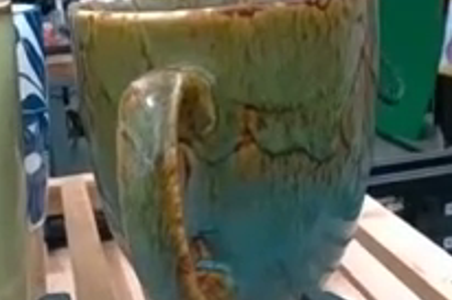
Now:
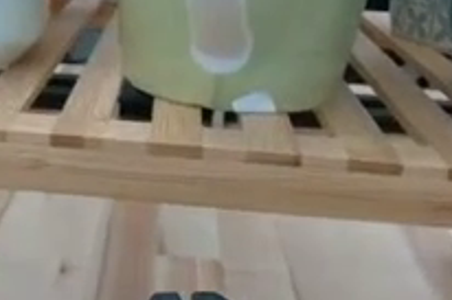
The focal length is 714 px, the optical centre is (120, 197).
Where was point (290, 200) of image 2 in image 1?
out of view
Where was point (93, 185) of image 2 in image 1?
out of view
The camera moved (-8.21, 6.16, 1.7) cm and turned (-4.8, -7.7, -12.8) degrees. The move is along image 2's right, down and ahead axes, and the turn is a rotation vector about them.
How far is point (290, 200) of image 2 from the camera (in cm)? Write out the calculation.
In image 1: out of view, so can't triangulate
Estimated depth ≈ 19.8 cm
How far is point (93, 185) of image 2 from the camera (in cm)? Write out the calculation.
In image 1: out of view, so can't triangulate
Estimated depth ≈ 20.1 cm
